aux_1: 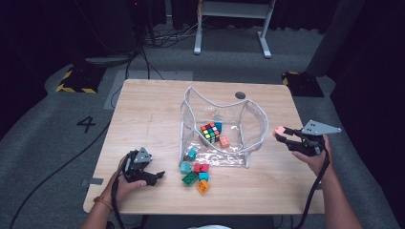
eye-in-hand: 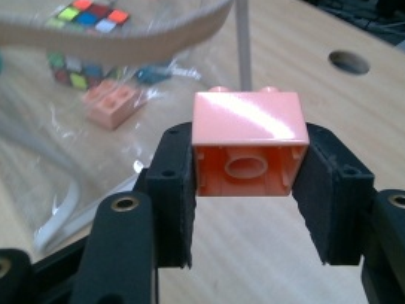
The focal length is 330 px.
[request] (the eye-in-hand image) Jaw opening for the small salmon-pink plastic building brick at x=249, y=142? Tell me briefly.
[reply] Maybe 3.0 centimetres.
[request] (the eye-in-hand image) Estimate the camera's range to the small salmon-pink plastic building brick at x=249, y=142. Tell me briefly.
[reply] Estimated at 8.5 centimetres.
